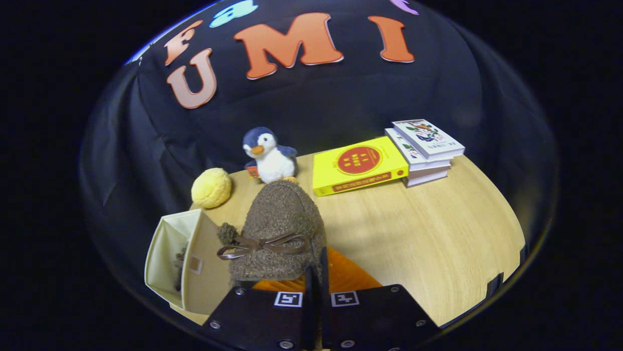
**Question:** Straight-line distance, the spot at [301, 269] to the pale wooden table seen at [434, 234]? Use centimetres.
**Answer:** 33.1 cm

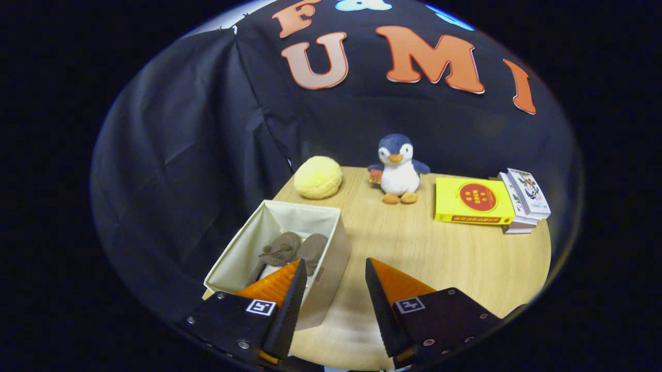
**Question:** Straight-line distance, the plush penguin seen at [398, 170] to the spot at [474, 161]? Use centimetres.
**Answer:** 38.8 cm

